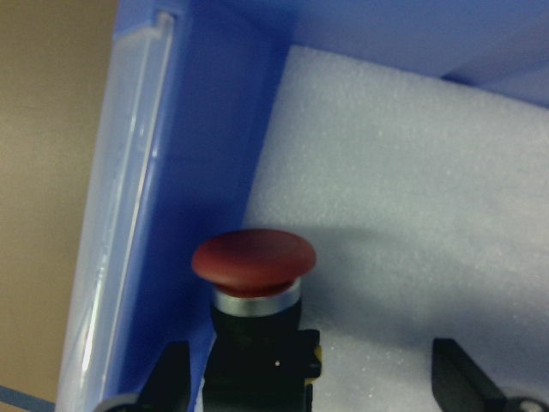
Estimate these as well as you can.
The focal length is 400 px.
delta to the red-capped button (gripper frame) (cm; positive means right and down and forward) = (-1.9, -4.6, -4.0)
